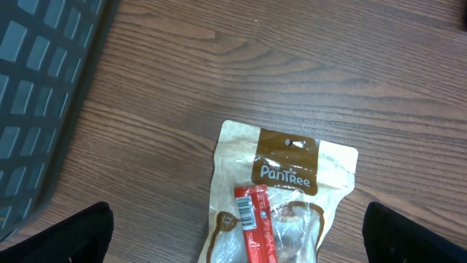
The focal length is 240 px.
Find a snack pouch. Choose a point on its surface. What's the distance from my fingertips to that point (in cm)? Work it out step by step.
Where the fingertips would meet: at (232, 216), depth ≈ 9.5 cm
Snack pouch: at (284, 197), depth ≈ 24.4 cm
Ahead = object depth - fingertip depth = 24.4 - 9.5 = 14.9 cm
Right of the fingertips ≈ 5.2 cm
Down from the fingertips ≈ 3.4 cm
Straight-line distance = √(ahead² + right² + down²) = √(14.9² + 5.2² + 3.4²) = 16.1 cm
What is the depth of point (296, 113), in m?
0.27
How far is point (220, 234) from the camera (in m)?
0.25
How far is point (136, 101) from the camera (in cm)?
27.7
